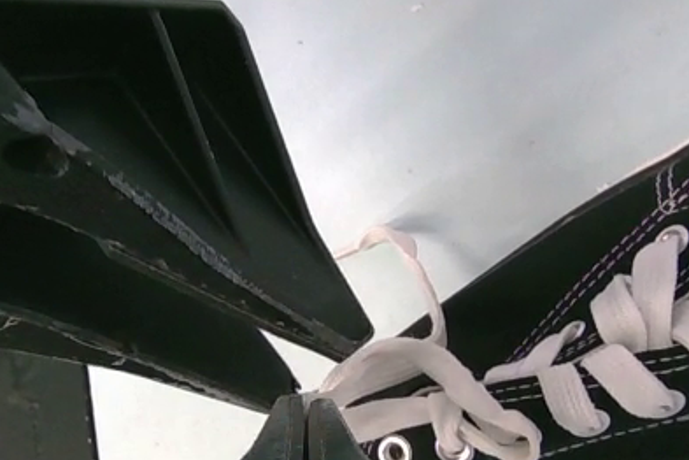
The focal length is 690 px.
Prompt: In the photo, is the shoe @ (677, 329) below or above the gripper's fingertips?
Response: above

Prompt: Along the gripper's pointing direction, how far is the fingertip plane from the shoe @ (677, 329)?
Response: 16 mm

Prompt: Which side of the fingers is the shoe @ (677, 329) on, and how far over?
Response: 83 mm right

